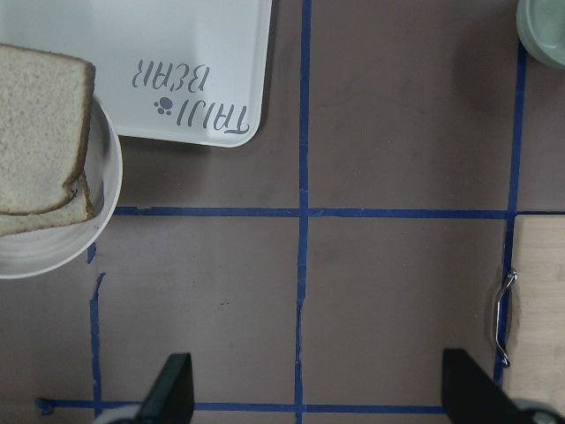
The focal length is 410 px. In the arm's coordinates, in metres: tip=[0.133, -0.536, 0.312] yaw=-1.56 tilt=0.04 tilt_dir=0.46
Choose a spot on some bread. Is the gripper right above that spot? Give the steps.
Bread: at (46, 87)
Going straight down, the gripper lands at: (300, 246)
Error right in the picture ≈ -0.190 m
Error up in the picture ≈ 0.145 m
Picture right, in the arm's axes = (cos(yaw), sin(yaw)) = (cos(-1.56), sin(-1.56)) = (0.011, -1.000)
Picture up, in the arm's axes = (-sin(yaw), cos(yaw)) = (1.000, 0.011)
Move = error right × picture right + error up × picture up = -0.190 × (0.011, -1.000) + 0.145 × (1.000, 0.011) = (0.143, 0.192) m
Target = tip + move = (0.133, -0.536) + (0.143, 0.192) = (0.276, -0.344) m
Length of the move = √(0.143² + 0.192²) = 0.239 m
Lined up (within 0.02 m)? 0.239 ≥ 0.02, so no
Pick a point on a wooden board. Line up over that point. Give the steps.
Wooden board: at (534, 375)
Going straight down, the gripper lands at: (300, 246)
Error right in the picture ≈ 0.273 m
Error up in the picture ≈ -0.155 m
Picture right, in the arm's axes = (cos(yaw), sin(yaw)) = (cos(-1.56), sin(-1.56)) = (0.011, -1.000)
Picture up, in the arm's axes = (-sin(yaw), cos(yaw)) = (1.000, 0.011)
Move = error right × picture right + error up × picture up = 0.273 × (0.011, -1.000) + (-0.155) × (1.000, 0.011) = (-0.152, -0.275) m
Target = tip + move = (0.133, -0.536) + (-0.152, -0.275) = (-0.019, -0.811) m
Length of the move = √((-0.152)² + (-0.275)²) = 0.314 m
Already lined up (within 0.02 m)? 0.314 ≥ 0.02, so no
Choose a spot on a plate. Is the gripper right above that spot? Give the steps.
Plate: at (30, 253)
Going straight down, the gripper lands at: (300, 246)
Error right in the picture ≈ -0.236 m
Error up in the picture ≈ 0.015 m
Picture right, in the arm's axes = (cos(yaw), sin(yaw)) = (cos(-1.56), sin(-1.56)) = (0.011, -1.000)
Picture up, in the arm's axes = (-sin(yaw), cos(yaw)) = (1.000, 0.011)
Move = error right × picture right + error up × picture up = -0.236 × (0.011, -1.000) + 0.015 × (1.000, 0.011) = (0.012, 0.236) m
Target = tip + move = (0.133, -0.536) + (0.012, 0.236) = (0.145, -0.300) m
Length of the move = √(0.012² + 0.236²) = 0.236 m
Lined up (within 0.02 m)? 0.236 ≥ 0.02, so no
